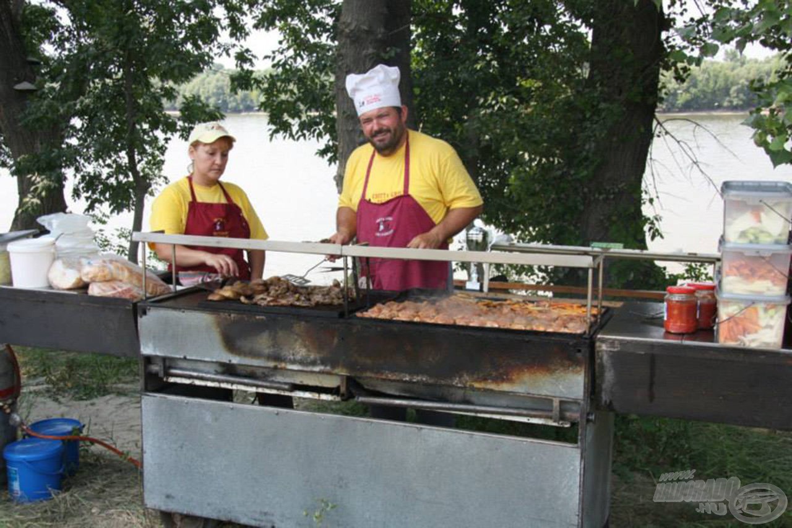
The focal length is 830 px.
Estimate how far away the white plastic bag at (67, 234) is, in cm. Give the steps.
Edge pixels: (36, 220), (90, 220)
Physical size ≈ 23.5 cm
Size in the image = 90 - 36 = 54 px
Depth = focal length · physical size / size in the image = 830 · 23.5 / 54 = 361.2 cm
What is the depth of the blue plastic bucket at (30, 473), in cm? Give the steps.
Edge pixels: (32, 437), (32, 502)
Physical size ≈ 29.0 cm
Size in the image = 502 - 437 = 65 px
Depth = focal length · physical size / size in the image = 830 · 29.0 / 65 = 370.3 cm
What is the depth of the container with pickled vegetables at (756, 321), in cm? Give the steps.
Edge pixels: (716, 322), (785, 322)
Physical size ≈ 19.9 cm
Size in the image = 785 - 716 = 69 px
Depth = focal length · physical size / size in the image = 830 · 19.9 / 69 = 239.4 cm
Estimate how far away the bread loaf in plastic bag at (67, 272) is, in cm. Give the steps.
Edge pixels: (48, 282), (85, 283)
Physical size ≈ 15.3 cm
Size in the image = √((85 - 48)² + (283 - 282)²) = 37 px
Depth = focal length · physical size / size in the image = 830 · 15.3 / 37 = 343.2 cm
